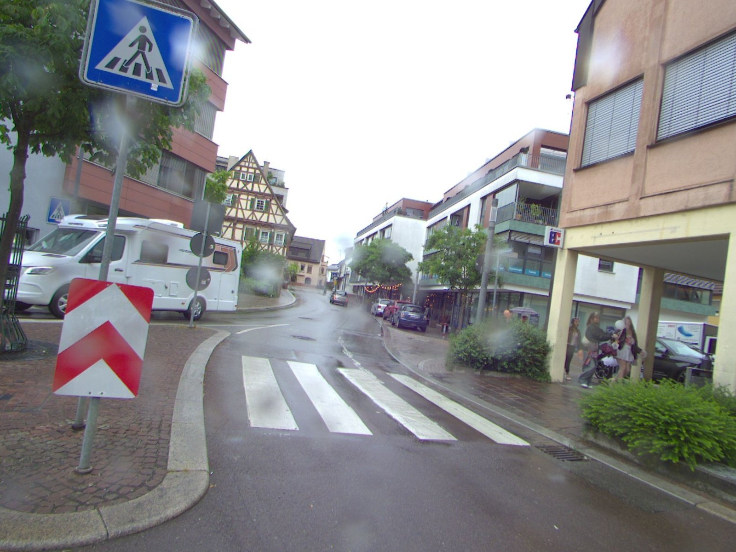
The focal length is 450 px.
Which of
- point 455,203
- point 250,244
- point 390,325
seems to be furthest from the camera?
point 250,244

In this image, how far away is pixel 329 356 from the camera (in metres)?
10.8

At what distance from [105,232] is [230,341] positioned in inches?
167

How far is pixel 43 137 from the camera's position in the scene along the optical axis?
667 cm

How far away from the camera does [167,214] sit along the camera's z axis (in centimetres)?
1976

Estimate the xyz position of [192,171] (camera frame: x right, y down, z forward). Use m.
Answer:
(-8.41, -4.80, 22.02)

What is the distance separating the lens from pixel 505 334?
10686mm

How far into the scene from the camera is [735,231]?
704 centimetres

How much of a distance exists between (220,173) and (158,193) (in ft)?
30.0

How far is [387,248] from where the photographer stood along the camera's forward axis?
39696mm

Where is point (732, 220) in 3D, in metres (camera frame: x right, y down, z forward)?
(5.74, -0.84, 7.11)

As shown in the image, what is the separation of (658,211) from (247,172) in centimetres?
4172

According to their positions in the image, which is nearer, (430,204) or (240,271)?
(240,271)

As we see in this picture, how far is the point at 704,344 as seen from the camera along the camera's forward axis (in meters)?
13.2

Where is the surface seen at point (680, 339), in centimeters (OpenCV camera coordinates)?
(971, 190, 1395)

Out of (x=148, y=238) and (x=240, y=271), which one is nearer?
(x=148, y=238)

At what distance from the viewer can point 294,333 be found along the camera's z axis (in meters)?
14.9

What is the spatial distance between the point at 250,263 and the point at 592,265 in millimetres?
27946

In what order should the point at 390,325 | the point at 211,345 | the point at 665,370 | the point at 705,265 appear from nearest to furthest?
1. the point at 211,345
2. the point at 705,265
3. the point at 665,370
4. the point at 390,325

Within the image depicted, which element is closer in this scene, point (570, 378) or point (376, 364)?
point (376, 364)

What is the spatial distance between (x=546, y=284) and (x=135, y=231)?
2189cm

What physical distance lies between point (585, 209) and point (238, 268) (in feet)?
36.3

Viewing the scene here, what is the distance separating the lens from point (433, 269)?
81.9 feet
